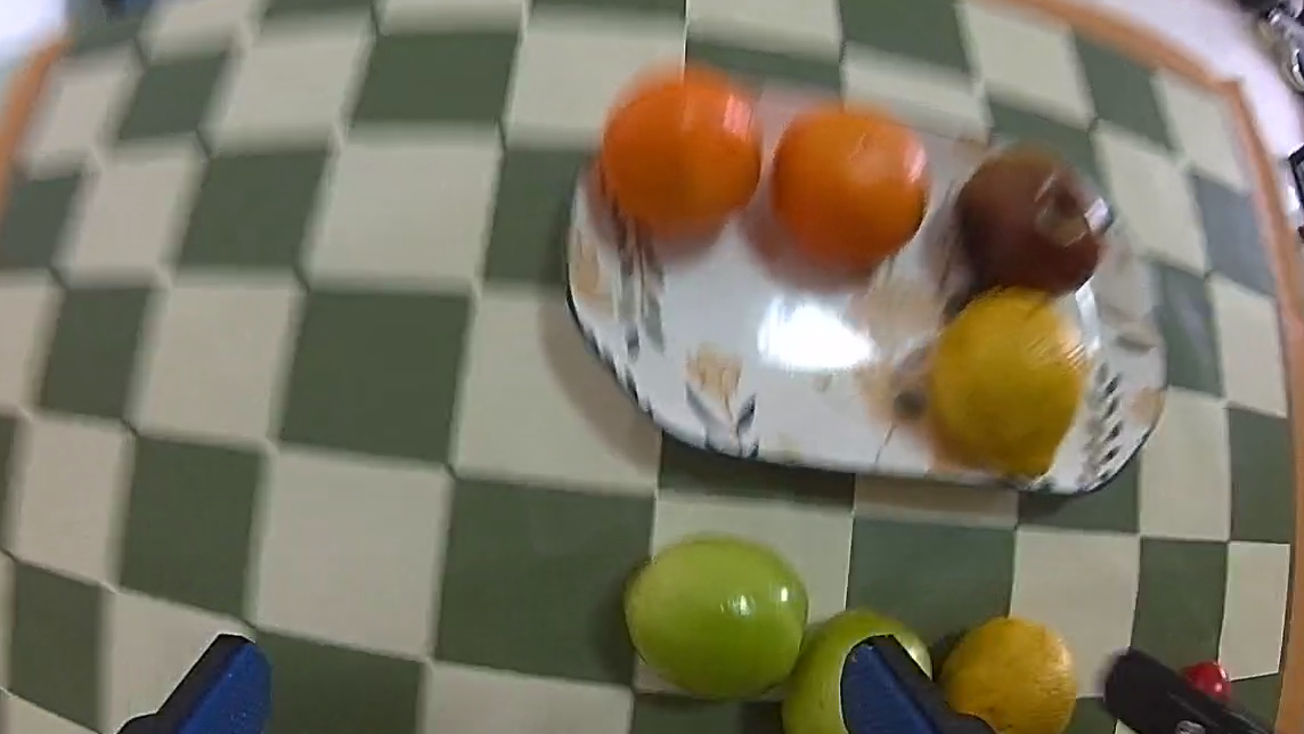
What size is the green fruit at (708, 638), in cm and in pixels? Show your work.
Actual span ≈ 5.4 cm
Edge pixels: (698, 694), (729, 538)
Apparent span = √((729 - 698)² + (694 - 538)²) = 159 px
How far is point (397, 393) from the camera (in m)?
0.287
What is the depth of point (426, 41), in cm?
31.7
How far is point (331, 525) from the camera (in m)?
0.280
